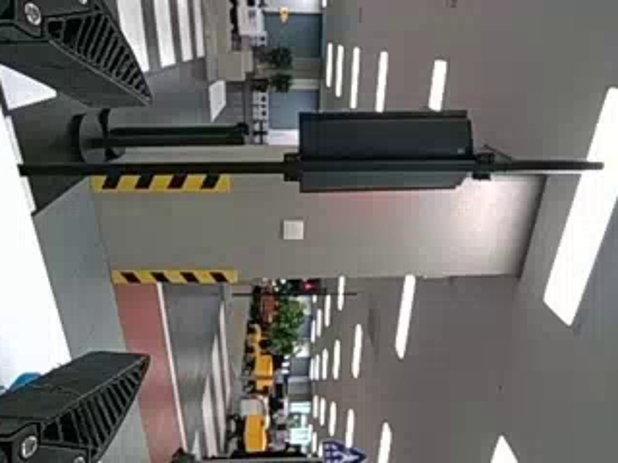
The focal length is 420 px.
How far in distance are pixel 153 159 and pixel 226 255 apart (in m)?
0.792

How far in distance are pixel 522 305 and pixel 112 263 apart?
2.645 m

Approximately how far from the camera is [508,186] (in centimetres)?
254.9

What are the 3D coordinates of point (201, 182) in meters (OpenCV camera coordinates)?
(-0.618, -0.285, 2.403)

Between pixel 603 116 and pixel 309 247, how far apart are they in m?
1.695

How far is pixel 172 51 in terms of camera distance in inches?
164.21

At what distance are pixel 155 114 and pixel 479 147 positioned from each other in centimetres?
276.8

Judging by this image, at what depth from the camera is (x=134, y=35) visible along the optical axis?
10.037 feet

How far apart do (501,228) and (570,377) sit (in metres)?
0.923

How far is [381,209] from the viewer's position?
255.5cm

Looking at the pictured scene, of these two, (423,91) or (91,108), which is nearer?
(91,108)

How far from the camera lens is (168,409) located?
155.31 inches

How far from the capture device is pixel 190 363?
4674 mm

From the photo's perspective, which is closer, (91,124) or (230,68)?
(91,124)

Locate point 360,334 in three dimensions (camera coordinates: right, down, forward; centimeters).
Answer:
(83.8, 169.9, 688.3)

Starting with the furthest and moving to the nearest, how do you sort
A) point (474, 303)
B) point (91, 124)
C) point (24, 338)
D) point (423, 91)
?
point (423, 91) → point (474, 303) → point (91, 124) → point (24, 338)

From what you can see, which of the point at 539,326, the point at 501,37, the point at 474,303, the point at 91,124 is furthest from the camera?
the point at 474,303

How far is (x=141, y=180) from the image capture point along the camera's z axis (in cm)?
237.3

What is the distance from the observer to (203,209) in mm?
2476

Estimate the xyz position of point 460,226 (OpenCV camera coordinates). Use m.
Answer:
(0.951, -0.031, 2.632)

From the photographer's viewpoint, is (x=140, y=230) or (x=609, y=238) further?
(x=140, y=230)

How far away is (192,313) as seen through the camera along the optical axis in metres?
4.859

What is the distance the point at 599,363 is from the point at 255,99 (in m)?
11.811
